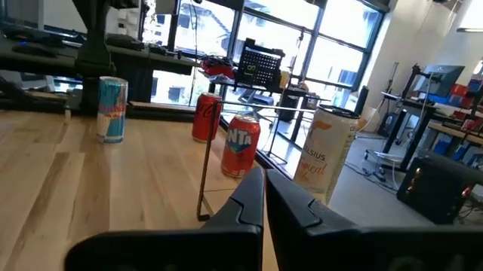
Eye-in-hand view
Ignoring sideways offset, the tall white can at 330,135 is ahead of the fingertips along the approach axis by 184 millimetres.
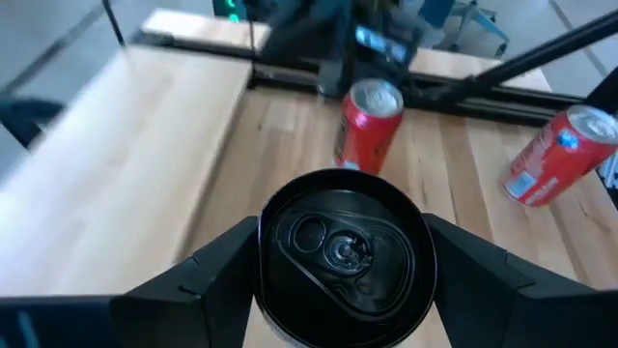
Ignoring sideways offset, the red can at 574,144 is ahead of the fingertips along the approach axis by 223 millimetres.
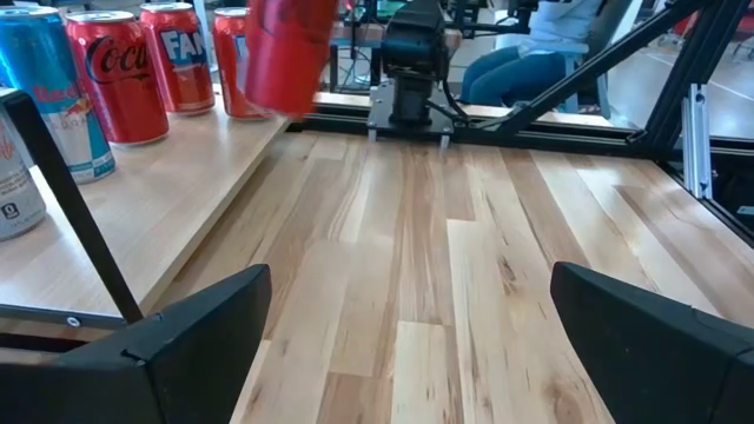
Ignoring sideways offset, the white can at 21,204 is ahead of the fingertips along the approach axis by 160 millimetres.
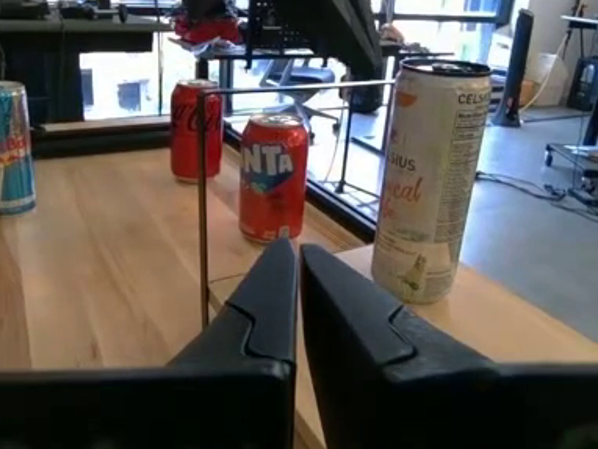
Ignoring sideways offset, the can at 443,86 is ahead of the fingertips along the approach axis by 191 millimetres.
